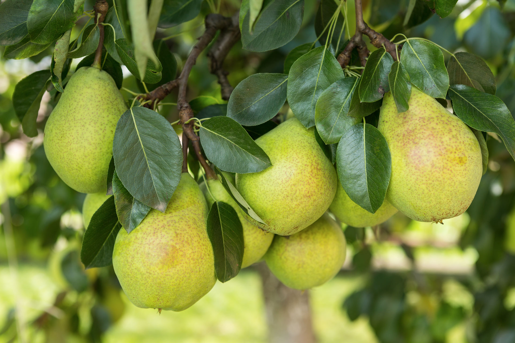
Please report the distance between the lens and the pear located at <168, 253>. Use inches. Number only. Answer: 16.3
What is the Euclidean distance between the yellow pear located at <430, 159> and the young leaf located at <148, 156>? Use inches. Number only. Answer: 7.7
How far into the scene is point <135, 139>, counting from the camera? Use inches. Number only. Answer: 16.3
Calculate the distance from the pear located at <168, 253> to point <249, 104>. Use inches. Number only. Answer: 5.1
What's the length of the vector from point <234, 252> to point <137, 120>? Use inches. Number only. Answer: 4.7
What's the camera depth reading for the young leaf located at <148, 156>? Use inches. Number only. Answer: 16.2
